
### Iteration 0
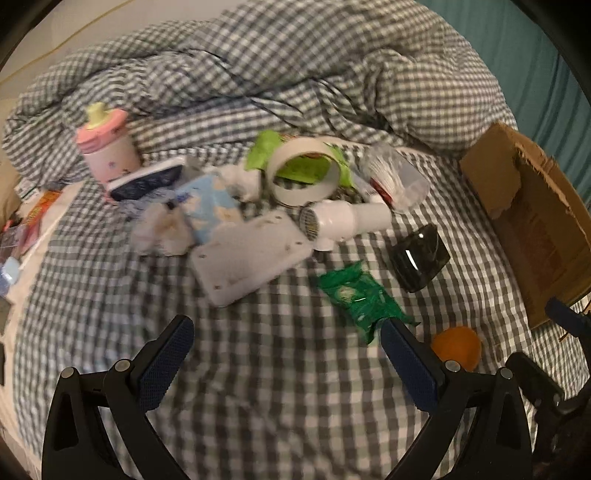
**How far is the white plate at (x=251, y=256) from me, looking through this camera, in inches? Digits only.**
8

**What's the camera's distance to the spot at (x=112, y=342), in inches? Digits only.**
6


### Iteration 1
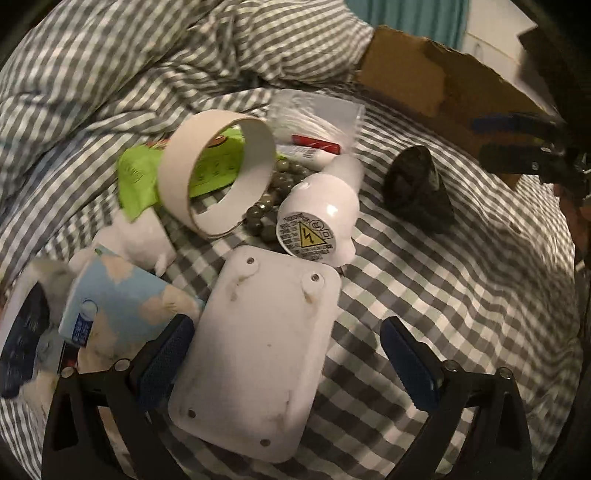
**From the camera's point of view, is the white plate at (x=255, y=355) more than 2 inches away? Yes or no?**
yes


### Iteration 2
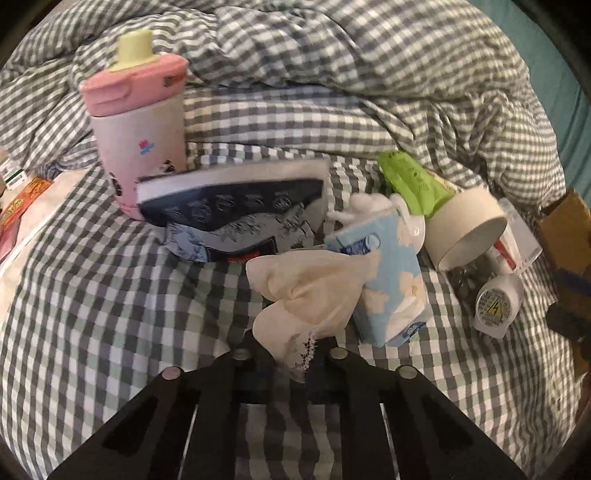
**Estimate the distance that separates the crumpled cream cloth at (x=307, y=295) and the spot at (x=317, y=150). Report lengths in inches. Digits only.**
8

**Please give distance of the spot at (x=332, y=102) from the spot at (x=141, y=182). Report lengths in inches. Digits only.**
9

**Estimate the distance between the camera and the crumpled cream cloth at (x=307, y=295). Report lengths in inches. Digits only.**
4

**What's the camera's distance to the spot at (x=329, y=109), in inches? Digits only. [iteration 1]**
7


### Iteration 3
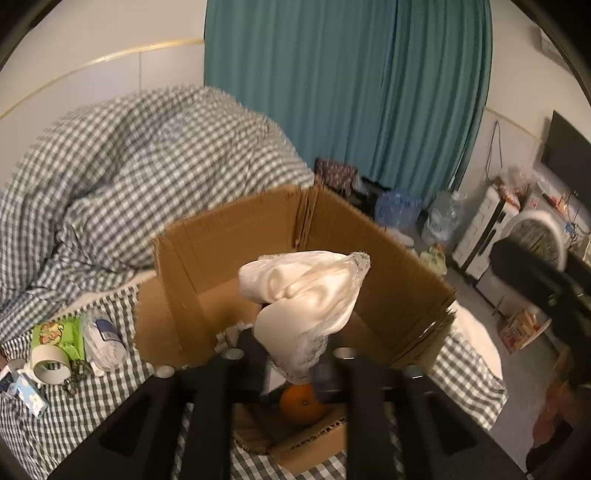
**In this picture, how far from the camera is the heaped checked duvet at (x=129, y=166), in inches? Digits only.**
12

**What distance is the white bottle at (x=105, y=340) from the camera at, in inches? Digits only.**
9

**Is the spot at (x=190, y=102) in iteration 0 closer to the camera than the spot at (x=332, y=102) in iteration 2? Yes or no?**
no


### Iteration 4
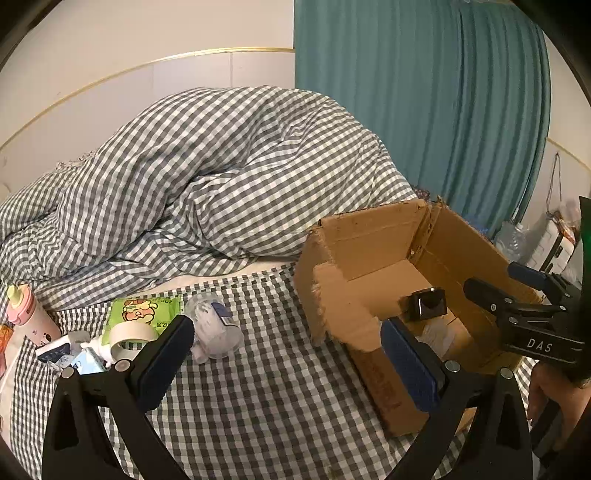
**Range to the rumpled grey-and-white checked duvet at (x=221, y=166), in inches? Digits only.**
14

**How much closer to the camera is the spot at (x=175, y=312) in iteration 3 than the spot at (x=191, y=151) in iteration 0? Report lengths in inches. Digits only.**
5

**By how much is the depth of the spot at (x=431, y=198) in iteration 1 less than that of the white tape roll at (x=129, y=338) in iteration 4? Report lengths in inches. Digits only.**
4

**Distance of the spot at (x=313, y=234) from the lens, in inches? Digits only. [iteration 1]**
4

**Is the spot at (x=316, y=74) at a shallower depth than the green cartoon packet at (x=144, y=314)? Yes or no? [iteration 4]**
no

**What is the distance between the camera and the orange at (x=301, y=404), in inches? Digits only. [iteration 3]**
8

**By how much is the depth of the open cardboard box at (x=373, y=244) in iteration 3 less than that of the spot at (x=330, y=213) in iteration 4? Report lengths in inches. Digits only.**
5

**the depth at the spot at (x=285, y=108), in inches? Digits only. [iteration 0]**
13

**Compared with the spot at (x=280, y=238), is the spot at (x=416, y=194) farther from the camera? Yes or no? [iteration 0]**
yes

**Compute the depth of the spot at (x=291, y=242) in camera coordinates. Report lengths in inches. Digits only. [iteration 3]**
17

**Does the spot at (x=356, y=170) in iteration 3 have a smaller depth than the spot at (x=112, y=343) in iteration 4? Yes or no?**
no

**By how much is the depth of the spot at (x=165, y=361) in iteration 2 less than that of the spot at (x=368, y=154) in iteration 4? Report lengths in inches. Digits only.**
14

